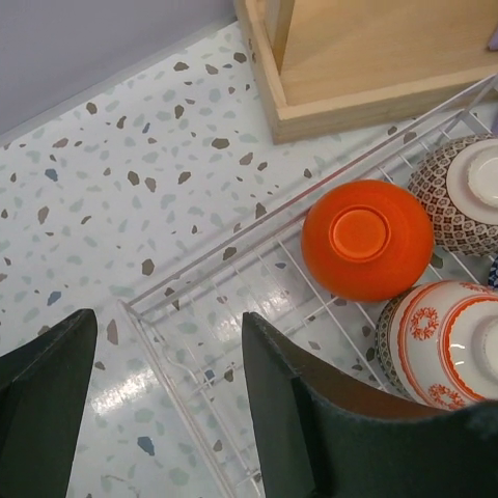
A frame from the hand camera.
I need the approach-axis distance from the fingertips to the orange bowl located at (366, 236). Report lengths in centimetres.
around 14.3 centimetres
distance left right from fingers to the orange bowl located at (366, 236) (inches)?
right: 5.9 inches
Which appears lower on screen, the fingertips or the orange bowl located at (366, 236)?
the fingertips
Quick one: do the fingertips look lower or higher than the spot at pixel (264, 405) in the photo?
higher
